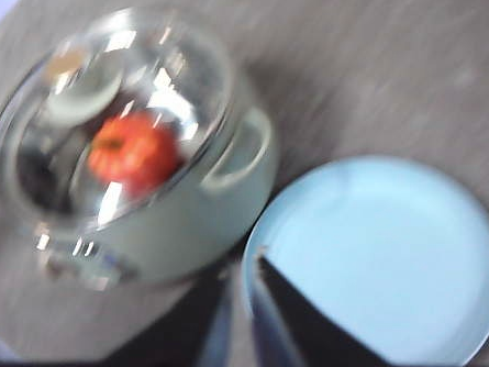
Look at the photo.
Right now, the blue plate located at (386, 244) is 12in from the gripper tips.
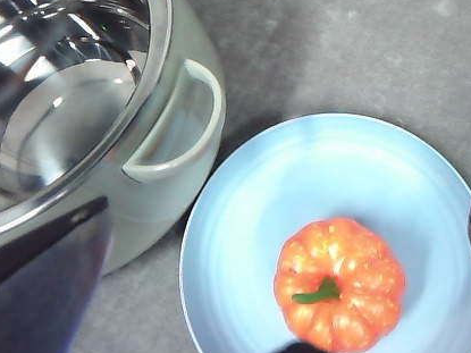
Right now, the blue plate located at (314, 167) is 10in from the gripper tips.
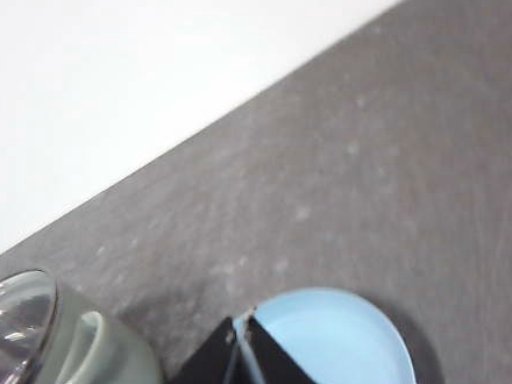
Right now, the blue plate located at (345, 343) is 10in from the gripper tips.
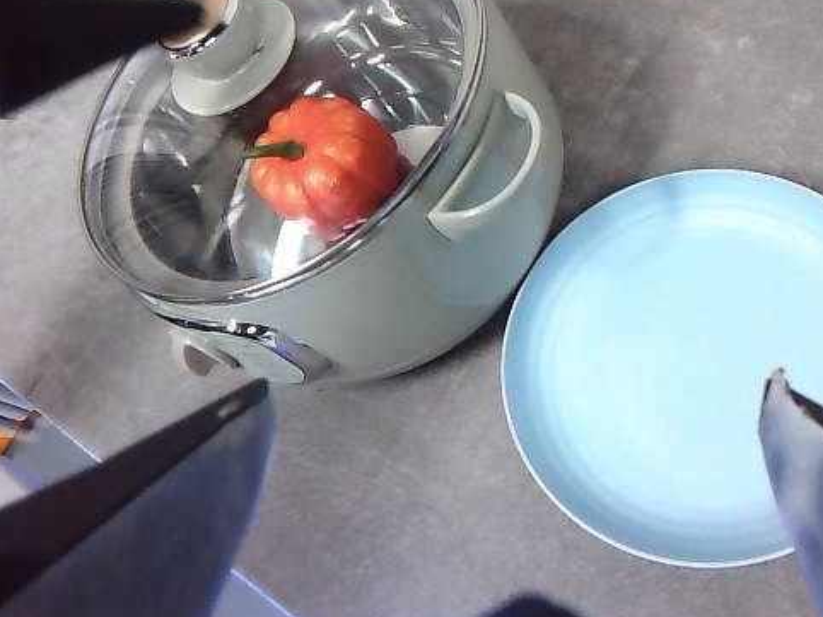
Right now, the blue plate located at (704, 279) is 12in from the gripper tips.
